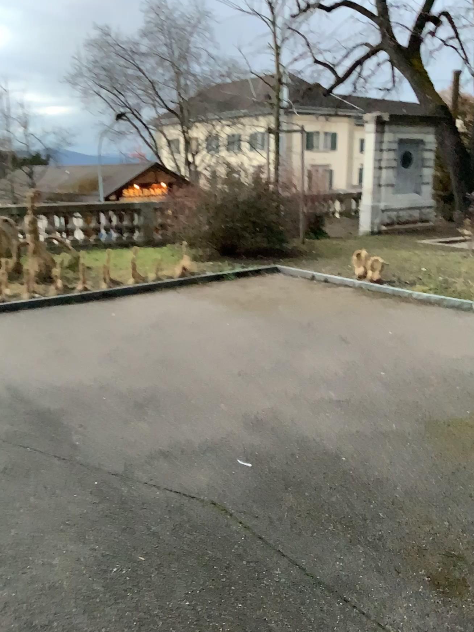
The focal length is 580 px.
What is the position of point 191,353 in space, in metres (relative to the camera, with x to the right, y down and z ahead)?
(-0.38, 0.31, 4.84)

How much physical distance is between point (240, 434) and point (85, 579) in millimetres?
1369

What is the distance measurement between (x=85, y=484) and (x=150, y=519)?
480 mm

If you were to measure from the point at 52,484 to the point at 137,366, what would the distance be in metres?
1.74

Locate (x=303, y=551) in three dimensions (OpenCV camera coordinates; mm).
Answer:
(265, 947, 2314)

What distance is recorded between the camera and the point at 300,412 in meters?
3.64

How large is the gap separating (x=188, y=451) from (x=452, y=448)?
144 cm

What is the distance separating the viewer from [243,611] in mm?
2011

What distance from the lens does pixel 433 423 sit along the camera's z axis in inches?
136

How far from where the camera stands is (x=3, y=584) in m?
2.15

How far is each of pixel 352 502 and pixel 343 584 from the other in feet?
1.83

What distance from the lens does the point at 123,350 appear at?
16.2 feet

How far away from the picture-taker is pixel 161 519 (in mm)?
2551

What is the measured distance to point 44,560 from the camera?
2.29 meters

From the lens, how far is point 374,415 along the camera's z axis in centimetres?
357

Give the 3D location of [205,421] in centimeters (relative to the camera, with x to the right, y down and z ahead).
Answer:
(-20, 65, 356)

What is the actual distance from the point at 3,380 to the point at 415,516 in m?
3.09

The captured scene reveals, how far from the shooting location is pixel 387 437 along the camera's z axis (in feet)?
10.8
